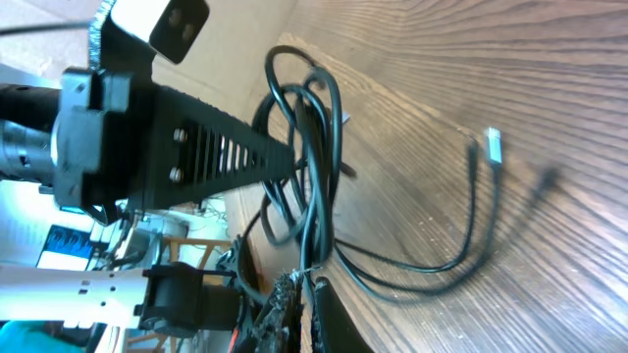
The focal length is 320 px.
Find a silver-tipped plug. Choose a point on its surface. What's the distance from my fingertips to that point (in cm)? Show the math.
Where the fingertips would meet: pixel (310, 291), depth ≈ 9.5 cm
Silver-tipped plug: pixel (492, 132), depth ≈ 26.9 cm
Ahead = object depth − fingertip depth = 26.9 − 9.5 = 17.4 cm
Right of the fingertips ≈ 15.4 cm
Down from the fingertips ≈ -7.1 cm
Total distance = √(ahead² + right² + down²) = √(17.4² + 15.4² + (-7.1)²) = 24.3 cm
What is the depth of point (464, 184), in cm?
27.5
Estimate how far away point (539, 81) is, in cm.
24.9
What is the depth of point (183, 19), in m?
0.182
